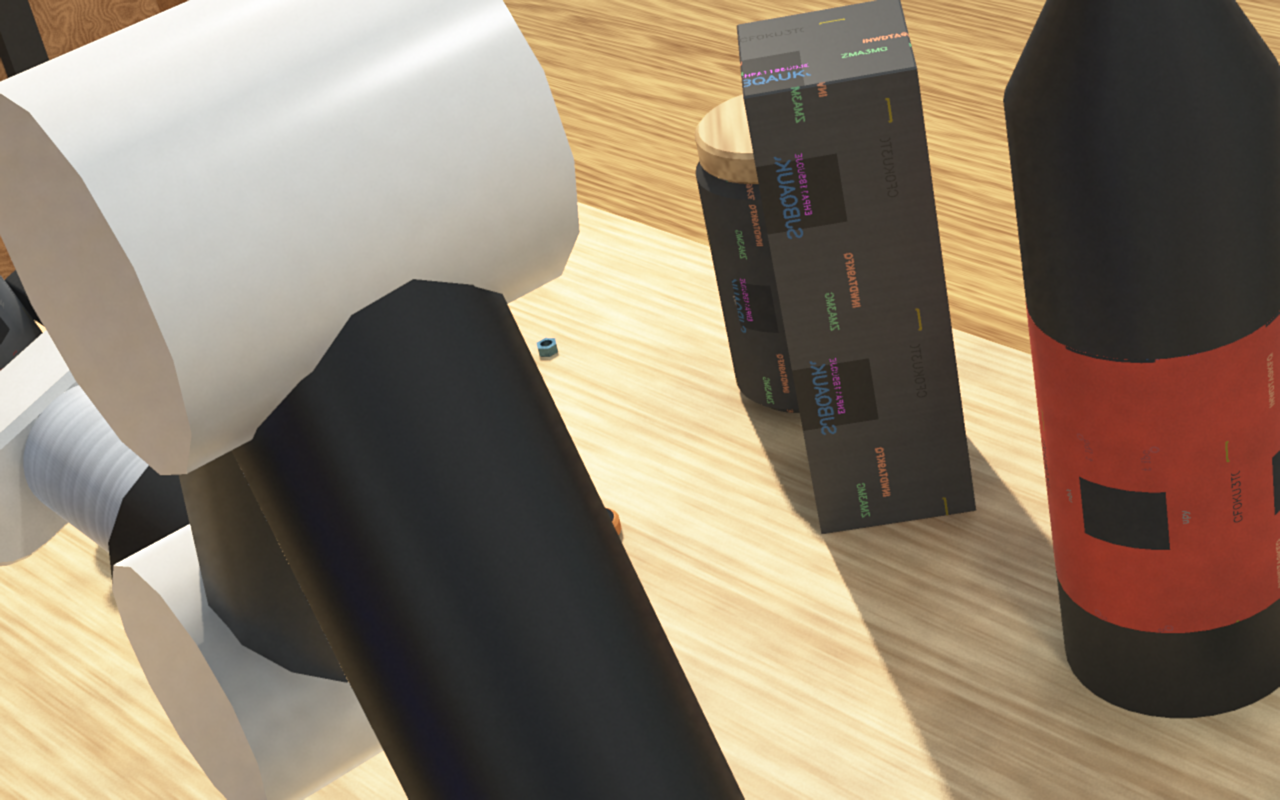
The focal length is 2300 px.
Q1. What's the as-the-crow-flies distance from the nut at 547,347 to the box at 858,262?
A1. ~27 cm.

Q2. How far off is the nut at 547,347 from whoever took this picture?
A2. ~112 cm.

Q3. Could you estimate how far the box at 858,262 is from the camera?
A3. ~89 cm.

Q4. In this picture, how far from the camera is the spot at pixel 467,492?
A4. ~49 cm.

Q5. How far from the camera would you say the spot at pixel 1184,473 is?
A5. ~77 cm.

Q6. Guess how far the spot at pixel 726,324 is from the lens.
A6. ~104 cm.

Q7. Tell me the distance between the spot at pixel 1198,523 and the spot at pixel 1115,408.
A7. ~5 cm.

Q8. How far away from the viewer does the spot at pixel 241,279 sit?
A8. ~46 cm.

